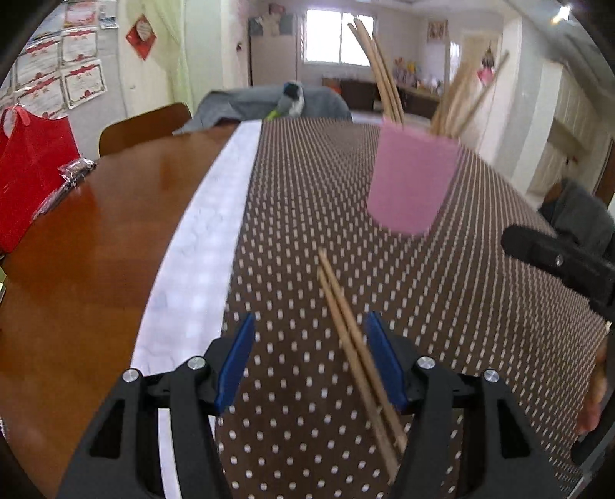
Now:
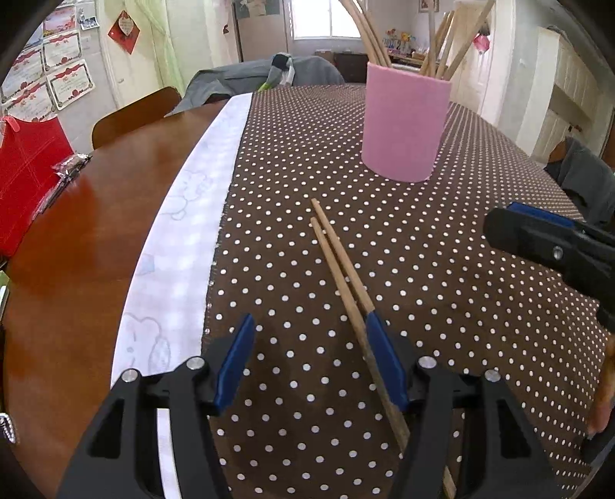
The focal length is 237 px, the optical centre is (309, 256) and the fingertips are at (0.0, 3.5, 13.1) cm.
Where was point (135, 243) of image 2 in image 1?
[145, 273]
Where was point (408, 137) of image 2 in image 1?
[414, 195]
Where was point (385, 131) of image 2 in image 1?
[394, 188]
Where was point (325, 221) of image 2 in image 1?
[332, 276]
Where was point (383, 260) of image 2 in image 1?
[383, 312]
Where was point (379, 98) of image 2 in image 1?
[391, 157]
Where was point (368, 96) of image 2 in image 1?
[379, 151]
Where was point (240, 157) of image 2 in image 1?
[250, 196]
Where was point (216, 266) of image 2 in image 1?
[229, 312]
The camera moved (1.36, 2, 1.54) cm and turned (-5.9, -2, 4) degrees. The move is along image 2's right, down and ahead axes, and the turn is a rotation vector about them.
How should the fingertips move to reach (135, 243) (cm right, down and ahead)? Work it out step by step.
Match in image 1: (145, 273)
Lens distortion: too large to triangulate
Estimated depth ≈ 17.7 cm
Right of the camera ≈ -16.3 cm
Down from the camera ≈ -1.2 cm
Offset = (right, down, depth) - fingertips = (-16.3, -1.2, 17.7) - (0.0, 3.5, 13.1) = (-16.3, -4.7, 4.6) cm
Would closing now pinch that exact spot? no
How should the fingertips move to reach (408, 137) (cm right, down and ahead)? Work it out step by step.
Match in image 1: (414, 195)
Lens distortion: too large to triangulate
Estimated depth ≈ 17.4 cm
Right of the camera ≈ 8.6 cm
Down from the camera ≈ -10.4 cm
Offset = (right, down, depth) - fingertips = (8.6, -10.4, 17.4) - (0.0, 3.5, 13.1) = (8.6, -13.9, 4.3) cm
Would closing now pinch that exact spot? no
